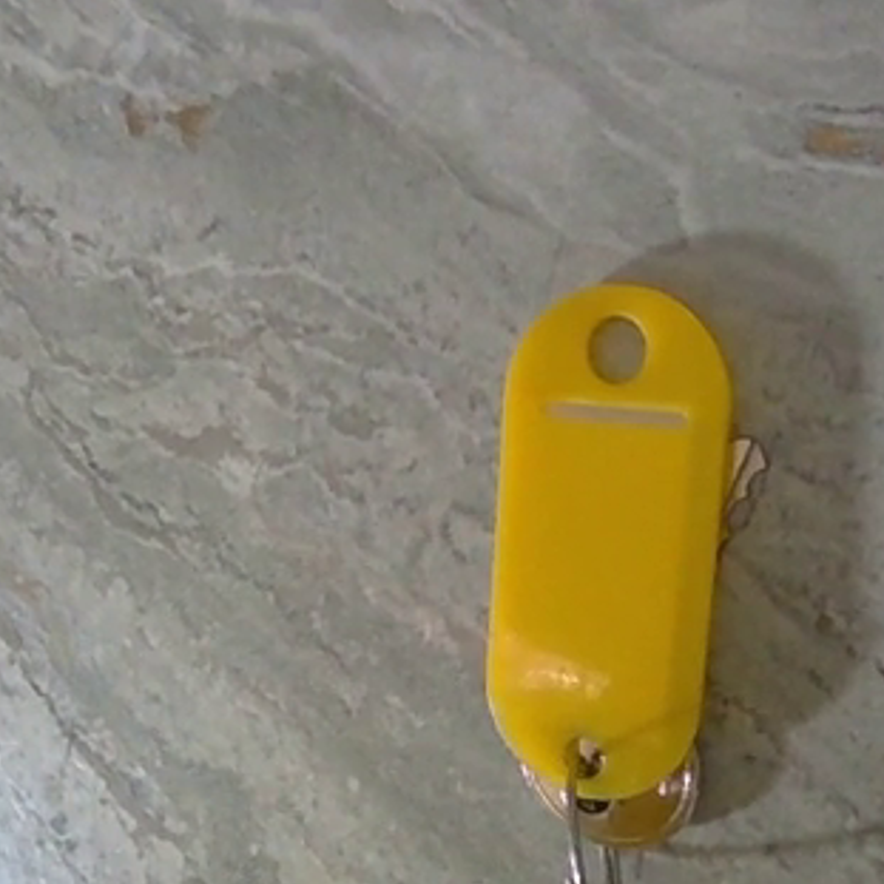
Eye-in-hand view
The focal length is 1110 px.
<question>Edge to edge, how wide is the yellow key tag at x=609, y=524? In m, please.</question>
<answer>0.021</answer>
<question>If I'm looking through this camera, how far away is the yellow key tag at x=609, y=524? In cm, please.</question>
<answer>10.2</answer>
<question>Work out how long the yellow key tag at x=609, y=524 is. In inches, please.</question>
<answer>1.9</answer>
